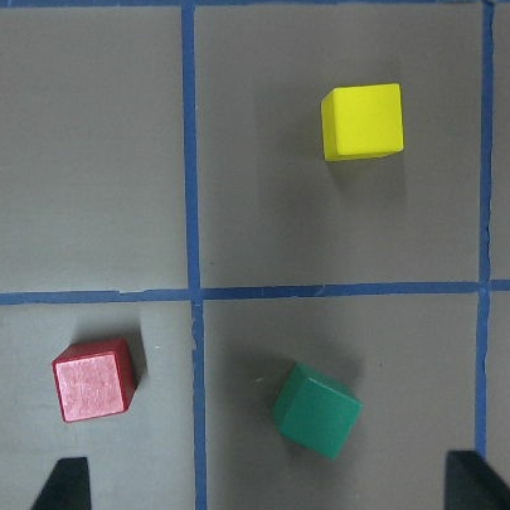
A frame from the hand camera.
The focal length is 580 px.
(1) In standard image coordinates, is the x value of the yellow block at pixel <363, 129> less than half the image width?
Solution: no
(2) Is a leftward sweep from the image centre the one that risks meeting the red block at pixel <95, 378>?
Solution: yes
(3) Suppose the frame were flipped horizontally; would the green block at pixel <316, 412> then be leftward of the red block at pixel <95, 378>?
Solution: yes
